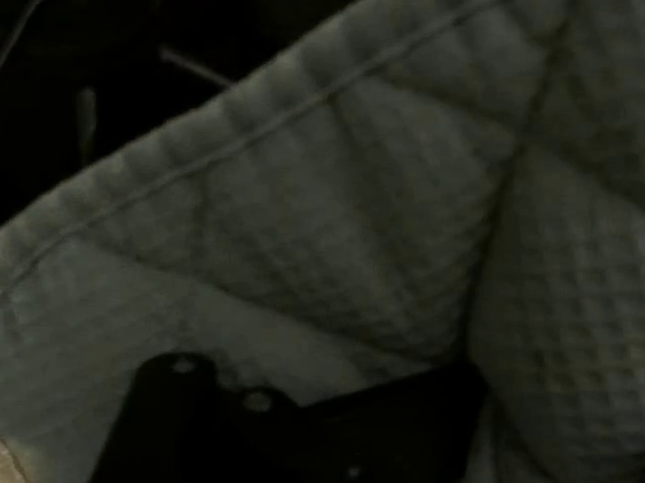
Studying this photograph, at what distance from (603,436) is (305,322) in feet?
0.172

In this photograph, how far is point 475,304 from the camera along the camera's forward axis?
0.119 meters

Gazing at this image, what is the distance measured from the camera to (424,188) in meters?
0.106

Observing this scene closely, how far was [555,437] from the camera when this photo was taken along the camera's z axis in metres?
0.106

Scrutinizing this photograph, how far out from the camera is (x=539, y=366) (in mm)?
110

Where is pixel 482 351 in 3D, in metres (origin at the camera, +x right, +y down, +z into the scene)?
(0.026, 0.018, 0.119)

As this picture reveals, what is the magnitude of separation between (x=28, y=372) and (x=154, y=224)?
0.042 meters

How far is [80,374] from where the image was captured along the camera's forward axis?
0.444ft

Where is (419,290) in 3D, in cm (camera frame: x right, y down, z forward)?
(1.6, 0.8, 11.8)

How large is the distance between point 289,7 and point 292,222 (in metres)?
0.220

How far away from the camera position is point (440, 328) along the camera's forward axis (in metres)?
0.123

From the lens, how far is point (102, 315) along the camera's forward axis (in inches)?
5.07

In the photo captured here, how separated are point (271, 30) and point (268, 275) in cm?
21.7

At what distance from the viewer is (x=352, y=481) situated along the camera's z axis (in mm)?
94

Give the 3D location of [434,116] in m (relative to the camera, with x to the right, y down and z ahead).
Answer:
(0.016, -0.017, 0.101)

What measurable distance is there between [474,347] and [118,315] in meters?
0.062

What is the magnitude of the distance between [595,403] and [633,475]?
17 mm

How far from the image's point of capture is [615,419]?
10.2cm
